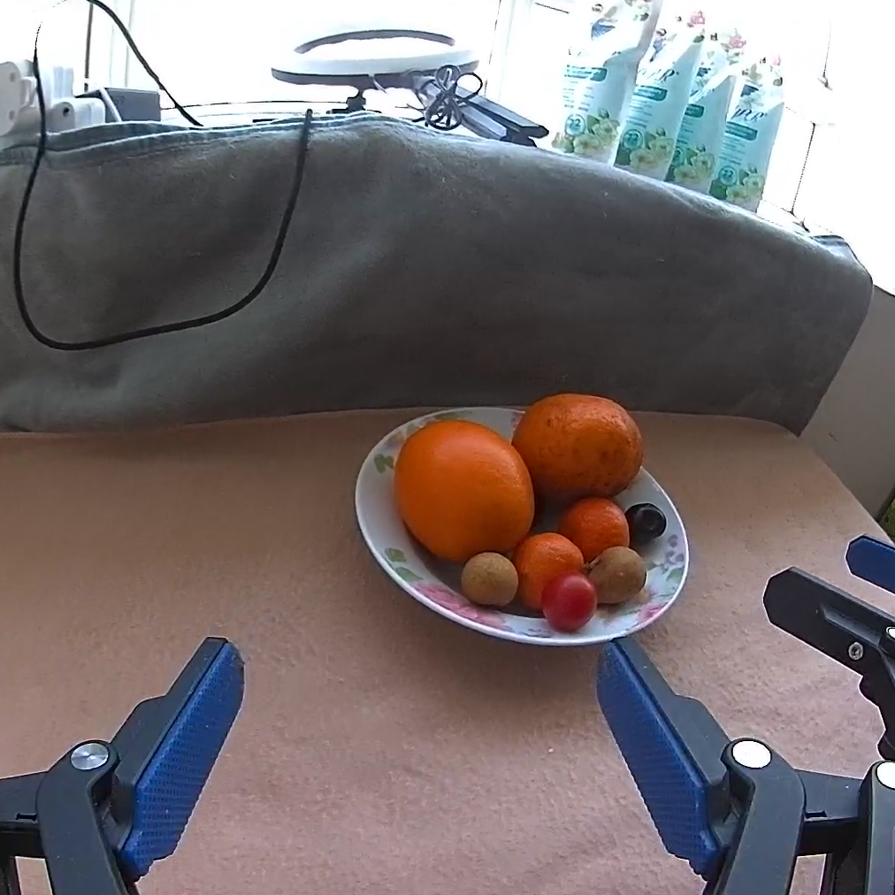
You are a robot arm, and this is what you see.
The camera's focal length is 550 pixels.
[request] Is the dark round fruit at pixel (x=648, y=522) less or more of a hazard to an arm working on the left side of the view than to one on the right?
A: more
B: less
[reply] B
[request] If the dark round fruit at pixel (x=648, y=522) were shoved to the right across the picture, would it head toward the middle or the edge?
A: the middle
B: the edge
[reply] B
